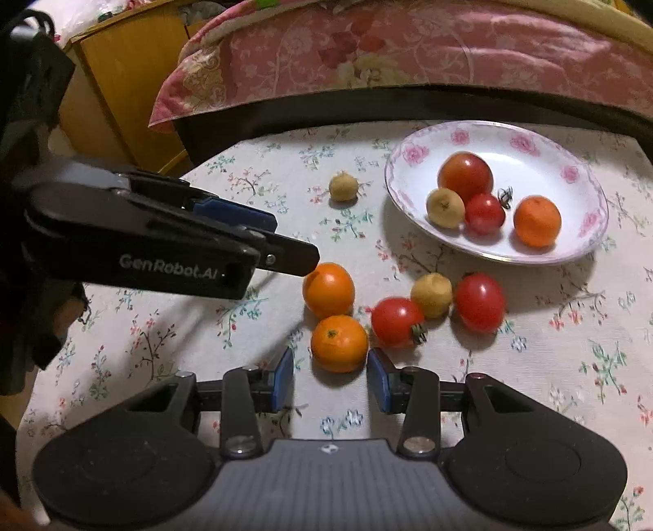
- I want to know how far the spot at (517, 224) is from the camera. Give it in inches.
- 6.8in
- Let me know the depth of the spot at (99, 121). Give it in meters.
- 0.565m
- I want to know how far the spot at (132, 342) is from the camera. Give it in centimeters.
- 21.3cm
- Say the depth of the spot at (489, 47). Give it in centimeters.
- 20.6cm
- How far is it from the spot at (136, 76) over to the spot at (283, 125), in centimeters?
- 60.9cm
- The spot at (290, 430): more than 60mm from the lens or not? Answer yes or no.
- yes
